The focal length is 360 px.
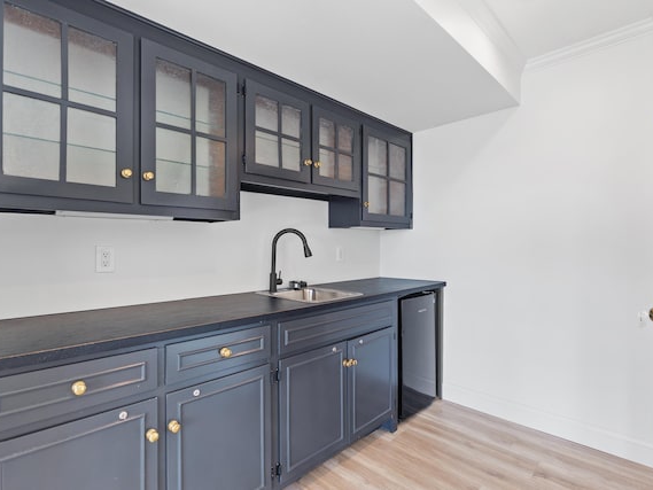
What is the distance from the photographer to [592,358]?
7.39ft

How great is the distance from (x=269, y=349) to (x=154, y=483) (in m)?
0.61

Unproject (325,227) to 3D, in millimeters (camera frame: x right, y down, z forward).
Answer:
(-11, -132, 2761)

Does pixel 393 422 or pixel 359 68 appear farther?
pixel 393 422

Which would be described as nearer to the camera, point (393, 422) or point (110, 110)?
point (110, 110)

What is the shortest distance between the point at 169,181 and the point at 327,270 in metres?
1.49

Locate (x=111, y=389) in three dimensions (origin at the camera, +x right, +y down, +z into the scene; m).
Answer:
(-0.69, 0.46, 1.12)

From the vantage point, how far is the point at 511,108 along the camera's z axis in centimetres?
256

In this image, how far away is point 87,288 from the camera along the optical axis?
1561 mm

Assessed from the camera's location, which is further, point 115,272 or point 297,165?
point 297,165

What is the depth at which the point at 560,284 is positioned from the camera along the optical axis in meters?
2.37

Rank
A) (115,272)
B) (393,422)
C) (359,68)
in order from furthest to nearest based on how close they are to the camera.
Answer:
(393,422) > (359,68) > (115,272)

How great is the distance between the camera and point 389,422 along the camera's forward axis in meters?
2.34

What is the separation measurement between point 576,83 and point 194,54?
227 cm

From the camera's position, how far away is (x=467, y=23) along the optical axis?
1832 millimetres

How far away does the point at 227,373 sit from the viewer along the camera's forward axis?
1.43 m

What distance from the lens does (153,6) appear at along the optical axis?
4.64 feet

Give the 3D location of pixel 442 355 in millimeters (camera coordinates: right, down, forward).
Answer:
(923, 881, 2906)

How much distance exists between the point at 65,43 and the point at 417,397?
2748 mm

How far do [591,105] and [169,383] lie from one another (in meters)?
2.75

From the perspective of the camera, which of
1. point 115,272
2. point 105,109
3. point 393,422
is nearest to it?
point 105,109

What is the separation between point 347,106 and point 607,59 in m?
1.56

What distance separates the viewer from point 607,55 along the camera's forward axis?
219 centimetres
